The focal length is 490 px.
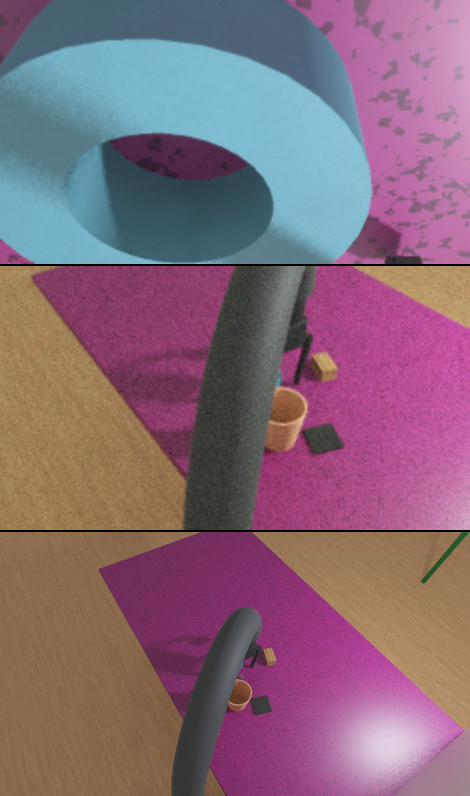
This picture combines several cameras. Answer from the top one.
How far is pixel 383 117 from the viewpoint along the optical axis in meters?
0.088

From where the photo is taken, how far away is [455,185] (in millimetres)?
100

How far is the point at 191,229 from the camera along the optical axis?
0.093 metres

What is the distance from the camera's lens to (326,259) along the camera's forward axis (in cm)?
8.6

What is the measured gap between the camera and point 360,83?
8.2 centimetres

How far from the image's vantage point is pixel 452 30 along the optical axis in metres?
0.074
